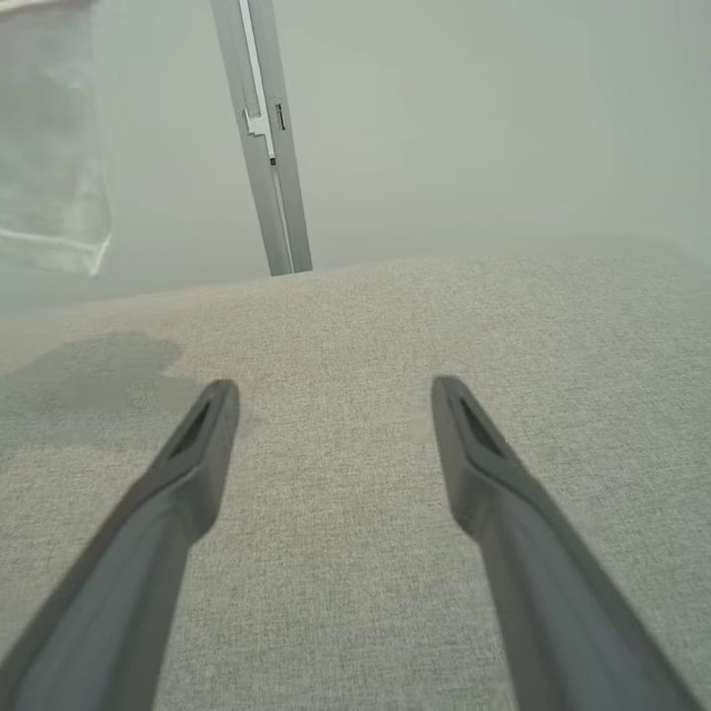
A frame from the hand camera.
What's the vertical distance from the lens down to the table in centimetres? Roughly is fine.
22 cm
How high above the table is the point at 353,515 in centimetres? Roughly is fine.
0 cm
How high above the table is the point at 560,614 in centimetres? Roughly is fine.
15 cm
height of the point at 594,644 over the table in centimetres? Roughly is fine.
15 cm
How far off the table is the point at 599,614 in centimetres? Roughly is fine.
15 cm
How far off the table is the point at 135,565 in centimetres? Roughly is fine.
16 cm
